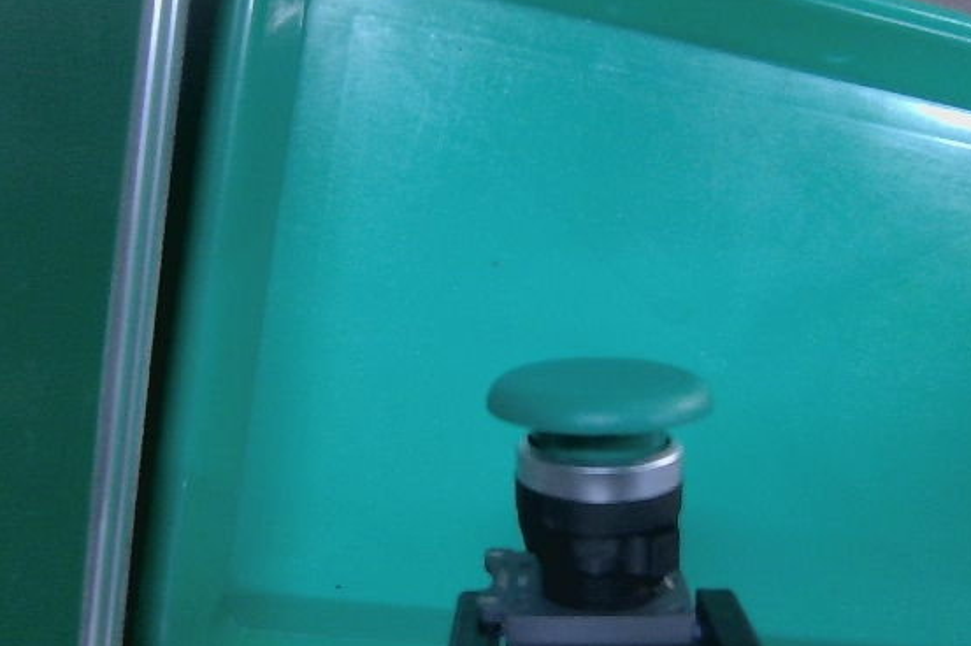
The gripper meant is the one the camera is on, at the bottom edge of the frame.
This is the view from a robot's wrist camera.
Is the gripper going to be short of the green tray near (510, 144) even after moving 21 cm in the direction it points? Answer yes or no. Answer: No.
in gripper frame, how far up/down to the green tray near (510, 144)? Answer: Up 11.0 cm.
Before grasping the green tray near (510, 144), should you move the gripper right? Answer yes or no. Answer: No.
